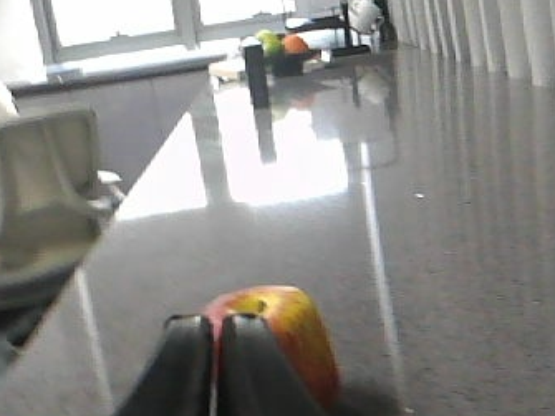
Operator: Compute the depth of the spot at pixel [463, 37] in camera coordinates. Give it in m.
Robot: roughly 2.04 metres
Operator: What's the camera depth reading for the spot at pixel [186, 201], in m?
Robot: roughly 1.00 metres
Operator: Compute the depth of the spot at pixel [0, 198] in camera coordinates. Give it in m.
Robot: roughly 2.14 metres
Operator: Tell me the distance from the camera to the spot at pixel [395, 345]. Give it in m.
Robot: roughly 0.51 metres
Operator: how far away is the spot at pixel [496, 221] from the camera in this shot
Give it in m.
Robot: roughly 0.73 metres
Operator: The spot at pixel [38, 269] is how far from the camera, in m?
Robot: roughly 2.29 metres
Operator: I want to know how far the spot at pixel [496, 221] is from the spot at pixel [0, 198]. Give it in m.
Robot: roughly 1.69 metres
